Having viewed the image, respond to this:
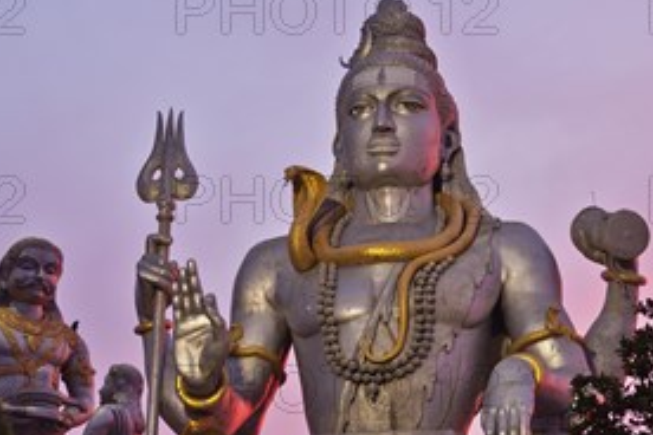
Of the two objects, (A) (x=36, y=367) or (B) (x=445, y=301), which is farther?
(B) (x=445, y=301)

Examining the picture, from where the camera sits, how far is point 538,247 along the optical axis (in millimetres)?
31875

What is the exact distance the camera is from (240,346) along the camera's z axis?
32.0 metres

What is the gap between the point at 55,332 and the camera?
22.8m

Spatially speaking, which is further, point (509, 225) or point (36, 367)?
point (509, 225)

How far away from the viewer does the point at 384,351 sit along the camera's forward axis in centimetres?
3087

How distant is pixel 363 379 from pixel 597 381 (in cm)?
936

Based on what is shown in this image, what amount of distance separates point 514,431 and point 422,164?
5118 millimetres

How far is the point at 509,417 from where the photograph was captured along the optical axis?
29000 mm

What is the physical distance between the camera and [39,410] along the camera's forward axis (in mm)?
21407

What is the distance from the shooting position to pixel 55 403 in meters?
21.7

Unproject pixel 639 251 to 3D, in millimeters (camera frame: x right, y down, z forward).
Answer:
(4925, 538, 31764)

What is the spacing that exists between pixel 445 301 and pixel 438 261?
664mm

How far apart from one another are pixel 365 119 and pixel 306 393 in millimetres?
4433

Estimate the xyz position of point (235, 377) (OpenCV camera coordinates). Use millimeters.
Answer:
(-1419, 2490, 31704)

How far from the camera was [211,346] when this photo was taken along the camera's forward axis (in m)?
30.2

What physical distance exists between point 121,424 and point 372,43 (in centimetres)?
1383

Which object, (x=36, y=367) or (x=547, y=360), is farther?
(x=547, y=360)

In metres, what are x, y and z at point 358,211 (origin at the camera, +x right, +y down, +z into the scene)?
(0.51, -0.09, 32.61)

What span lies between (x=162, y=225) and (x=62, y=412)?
860 centimetres

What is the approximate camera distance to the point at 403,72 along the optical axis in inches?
1263
